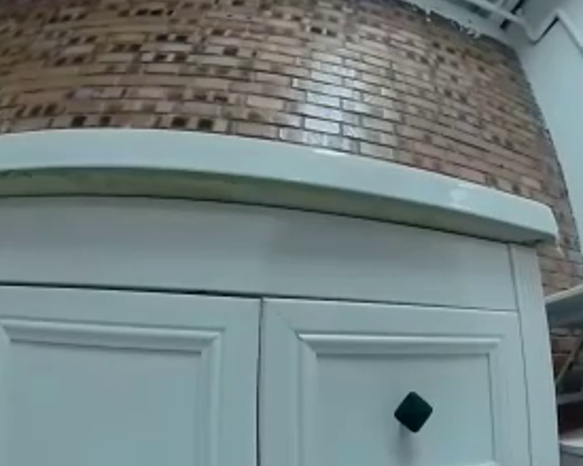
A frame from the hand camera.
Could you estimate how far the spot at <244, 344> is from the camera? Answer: Estimated at 10.3 inches.
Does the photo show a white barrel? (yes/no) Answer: no
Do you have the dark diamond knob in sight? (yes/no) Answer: yes
